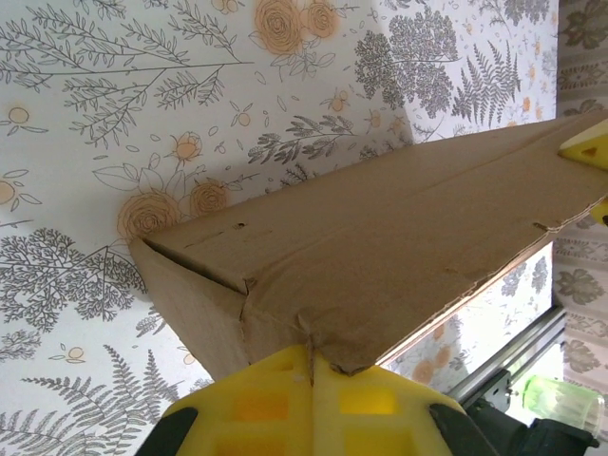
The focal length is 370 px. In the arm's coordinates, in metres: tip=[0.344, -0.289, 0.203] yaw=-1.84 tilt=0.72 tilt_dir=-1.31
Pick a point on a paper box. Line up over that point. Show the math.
Paper box: at (345, 263)
Going straight down, the gripper lands at: (255, 328)
Offset right in the image: about 0.026 m
Offset up in the image: about 0.020 m
Image right, in the arm's axes = (cos(yaw), sin(yaw)) = (cos(-1.84), sin(-1.84)) = (-0.266, -0.964)
Image up, in the arm's axes = (-sin(yaw), cos(yaw)) = (0.964, -0.266)
Move = offset right * image right + offset up * image up = 0.026 * (-0.266, -0.964) + 0.020 * (0.964, -0.266) = (0.012, -0.030) m
Target = tip + move = (0.344, -0.289) + (0.012, -0.030) = (0.356, -0.319) m
Length of the move = sqrt(0.012^2 + (-0.030)^2) = 0.032 m
Lined up before the move (within 0.02 m)? 0.032 >= 0.02, so no
